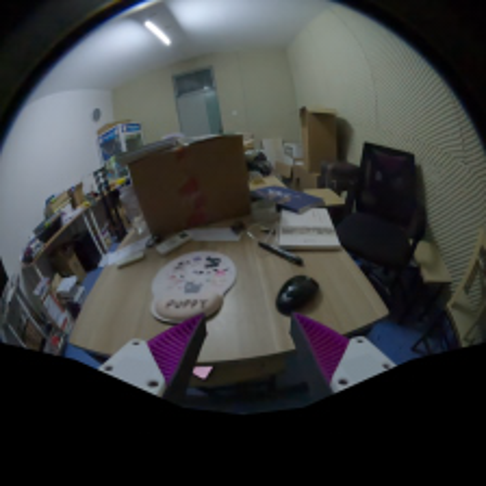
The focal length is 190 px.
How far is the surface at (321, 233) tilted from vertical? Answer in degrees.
89 deg

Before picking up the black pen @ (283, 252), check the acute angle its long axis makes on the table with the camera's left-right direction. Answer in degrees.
49 deg

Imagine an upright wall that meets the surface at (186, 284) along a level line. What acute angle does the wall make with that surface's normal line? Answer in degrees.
1 deg

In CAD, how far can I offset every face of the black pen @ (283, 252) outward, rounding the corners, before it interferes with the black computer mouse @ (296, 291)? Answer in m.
0.09 m

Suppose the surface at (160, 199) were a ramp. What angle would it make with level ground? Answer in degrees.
88 deg

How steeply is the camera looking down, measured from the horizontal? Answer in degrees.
33 deg

